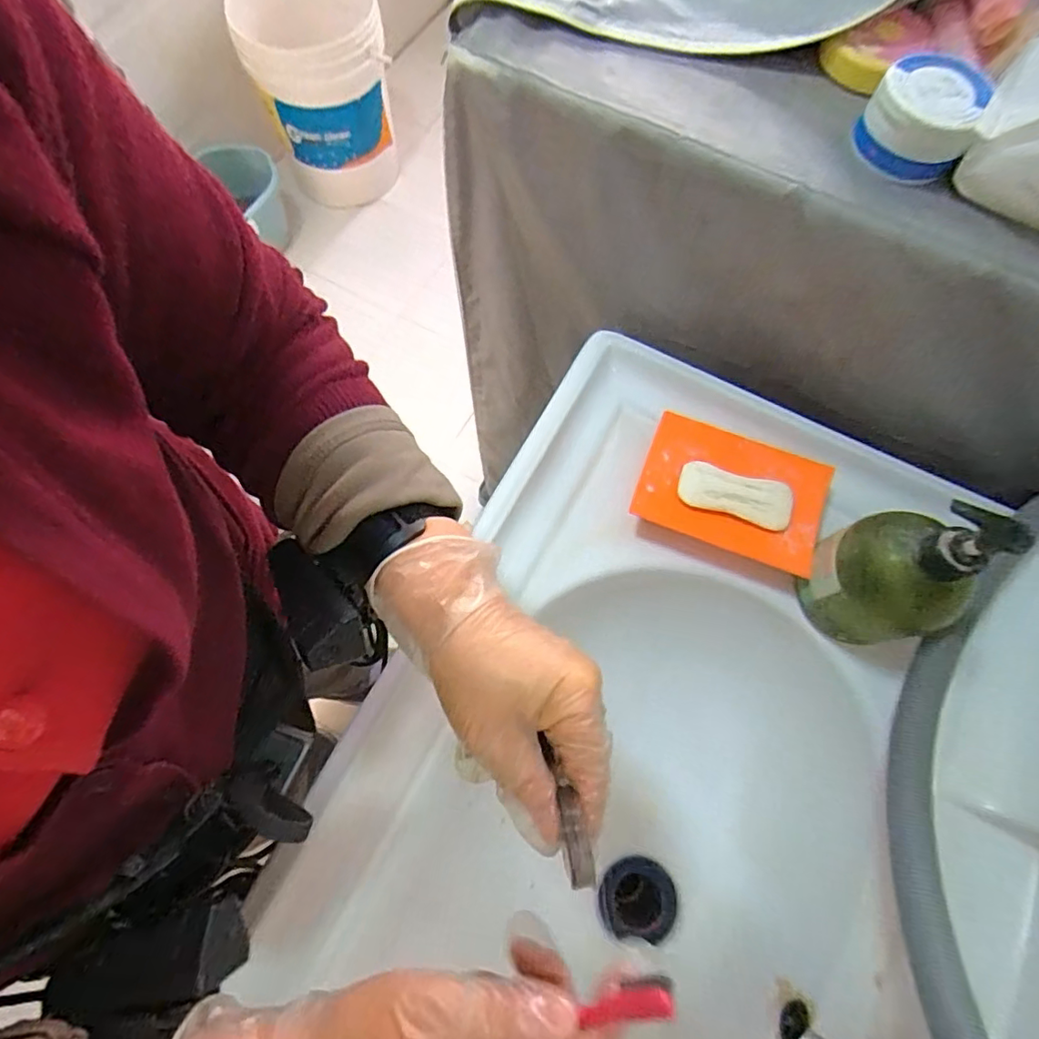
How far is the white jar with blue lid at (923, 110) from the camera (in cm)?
36.3
